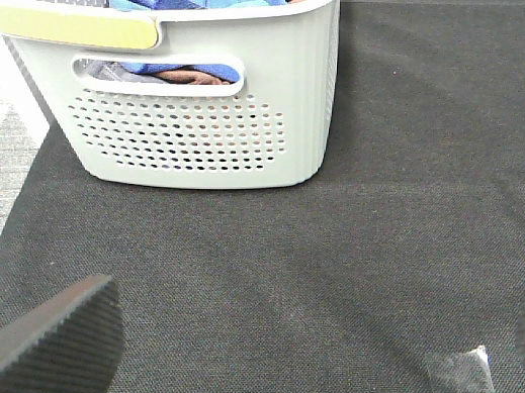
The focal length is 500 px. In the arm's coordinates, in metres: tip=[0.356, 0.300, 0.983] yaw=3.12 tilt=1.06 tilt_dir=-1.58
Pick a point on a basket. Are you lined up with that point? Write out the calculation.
Basket: at (193, 122)
Where the gripper would land if lowered straight down: below the picture
Gap right in the picture ≈ -0.099 m
Gap up in the picture ≈ 0.234 m
Picture right, in the arm's axes = (cos(yaw), sin(yaw)) = (cos(3.12), sin(3.12)) = (-1.000, 0.022)
Picture up, in the arm's axes = (-sin(yaw), cos(yaw)) = (-0.022, -1.000)
Move = gap right × picture right + gap up × picture up = -0.099 × (-1.000, 0.022) + 0.234 × (-0.022, -1.000) = (0.094, -0.236) m
New position = tip + move = (0.356, 0.300) + (0.094, -0.236) = (0.450, 0.064) m
Distance to move = √(0.094² + (-0.236)²) = 0.254 m
Lined up (within 0.02 m)? 0.254 ≥ 0.02, so no
